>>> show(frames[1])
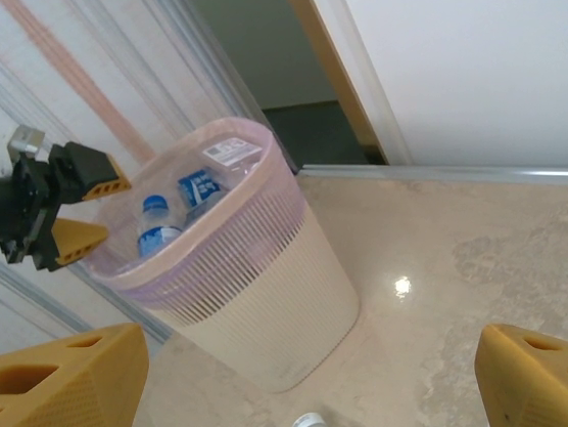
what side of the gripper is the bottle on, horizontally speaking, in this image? left
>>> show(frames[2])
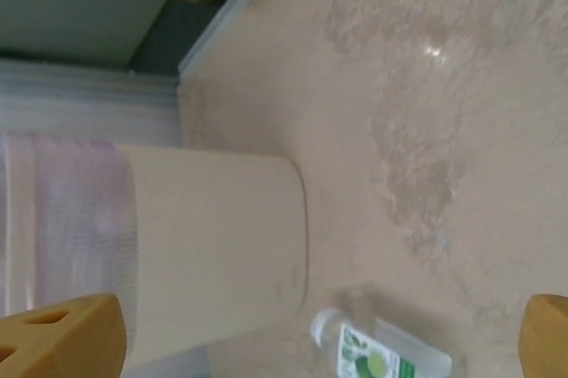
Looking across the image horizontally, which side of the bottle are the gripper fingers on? left
